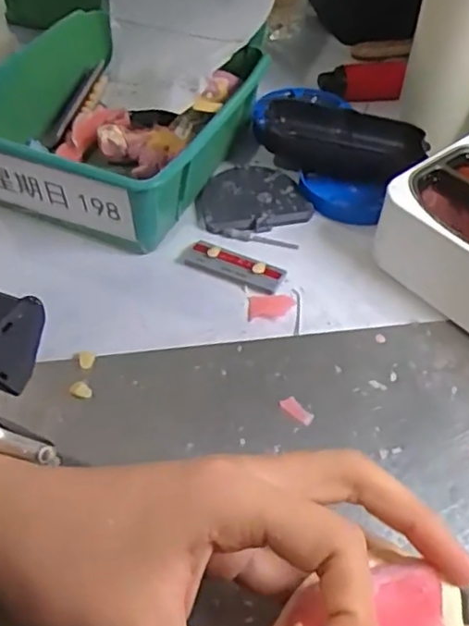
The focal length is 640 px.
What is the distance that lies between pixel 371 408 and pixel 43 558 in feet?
0.618

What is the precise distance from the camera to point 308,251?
412mm

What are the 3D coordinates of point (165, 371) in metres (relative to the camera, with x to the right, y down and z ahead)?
(-0.037, 0.031, 0.342)

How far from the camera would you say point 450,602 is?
221 mm

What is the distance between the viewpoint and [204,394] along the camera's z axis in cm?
33.3

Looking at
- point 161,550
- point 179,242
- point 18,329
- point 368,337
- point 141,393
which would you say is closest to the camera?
point 161,550

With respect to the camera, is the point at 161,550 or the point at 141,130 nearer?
the point at 161,550

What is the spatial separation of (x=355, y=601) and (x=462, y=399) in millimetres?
177

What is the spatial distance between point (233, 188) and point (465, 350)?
0.185 meters

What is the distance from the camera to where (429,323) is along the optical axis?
0.374m

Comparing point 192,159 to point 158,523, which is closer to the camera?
point 158,523

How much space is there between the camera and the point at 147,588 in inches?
7.56

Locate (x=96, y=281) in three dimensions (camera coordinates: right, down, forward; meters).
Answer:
(-0.083, -0.019, 0.386)

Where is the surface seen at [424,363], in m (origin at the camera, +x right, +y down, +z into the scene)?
(0.103, 0.027, 0.352)

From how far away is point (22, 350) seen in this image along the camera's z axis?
0.263 m

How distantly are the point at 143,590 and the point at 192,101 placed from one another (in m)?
0.298

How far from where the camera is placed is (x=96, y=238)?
400 mm

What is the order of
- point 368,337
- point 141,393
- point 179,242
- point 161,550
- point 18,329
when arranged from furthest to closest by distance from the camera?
point 179,242, point 368,337, point 141,393, point 18,329, point 161,550

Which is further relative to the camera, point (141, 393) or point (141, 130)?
point (141, 130)

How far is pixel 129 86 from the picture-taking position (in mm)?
474

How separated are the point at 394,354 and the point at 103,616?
0.720ft

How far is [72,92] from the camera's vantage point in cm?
48.3

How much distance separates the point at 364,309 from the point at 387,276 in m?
0.032
